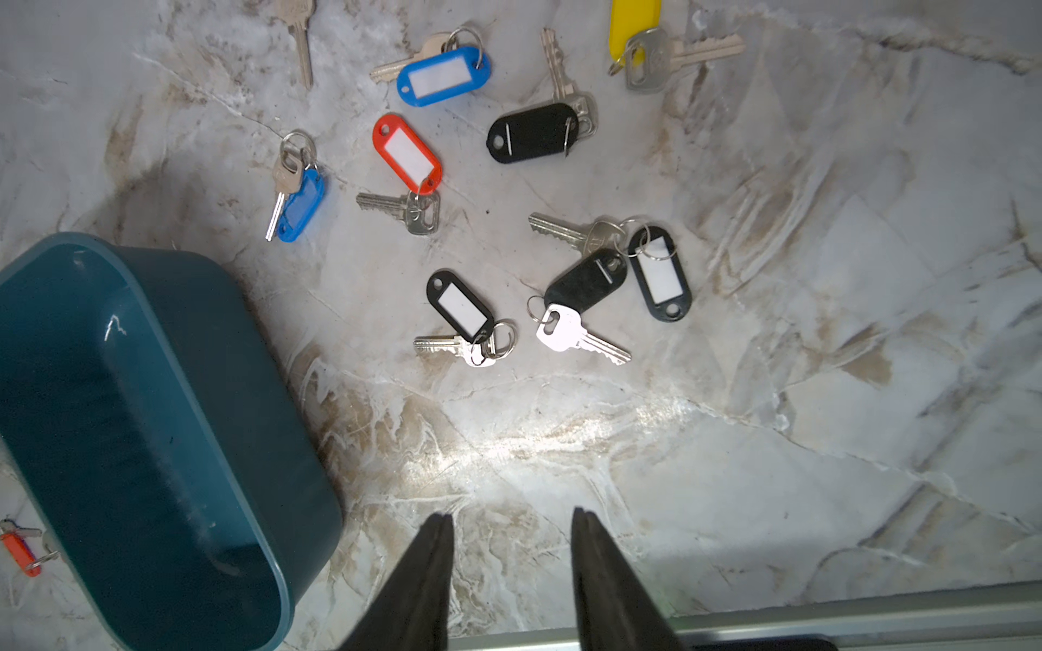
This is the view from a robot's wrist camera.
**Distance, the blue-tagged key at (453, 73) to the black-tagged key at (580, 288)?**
~12.1 cm

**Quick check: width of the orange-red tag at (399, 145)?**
~2.2 cm

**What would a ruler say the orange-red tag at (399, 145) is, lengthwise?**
~4.9 cm

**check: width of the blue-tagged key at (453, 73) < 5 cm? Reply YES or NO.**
YES

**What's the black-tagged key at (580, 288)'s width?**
~2.2 cm

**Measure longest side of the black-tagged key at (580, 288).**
~4.2 cm

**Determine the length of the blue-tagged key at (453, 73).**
~4.8 cm

